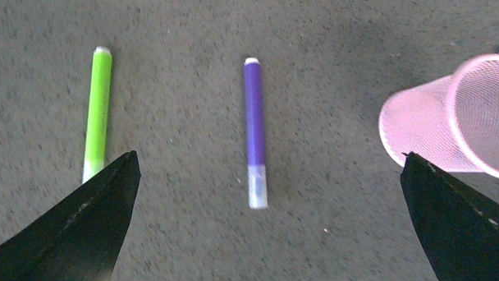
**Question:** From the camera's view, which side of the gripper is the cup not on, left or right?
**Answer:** left

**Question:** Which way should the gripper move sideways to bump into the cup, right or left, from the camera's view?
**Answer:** right

